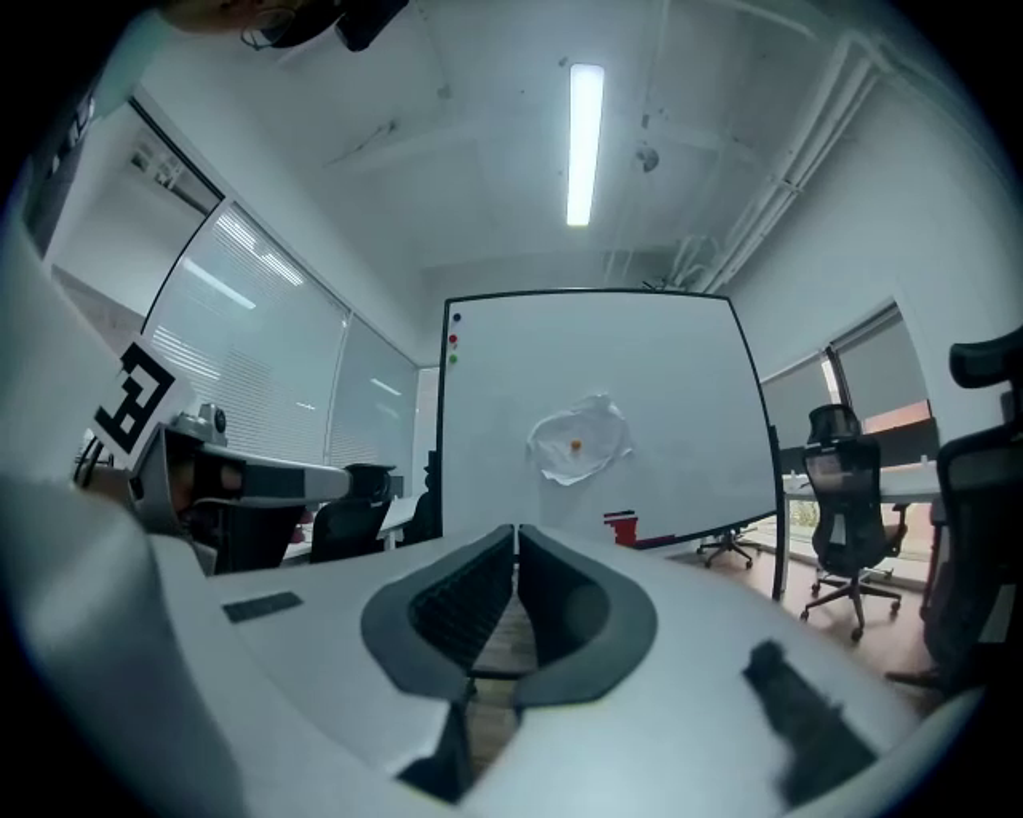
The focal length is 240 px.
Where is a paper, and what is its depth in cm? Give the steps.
Location: (584, 438)
Edge pixels: (536, 463), (624, 417)
Size in the image = √((624 - 536)² + (463 - 417)²) = 99 px
Real size ≈ 30.2 cm
Depth = focal length × real size / size in the image = 240 × 30.2 / 99 = 73.2 cm
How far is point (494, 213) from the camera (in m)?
2.24
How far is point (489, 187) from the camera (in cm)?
192.9
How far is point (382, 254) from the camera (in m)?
2.19
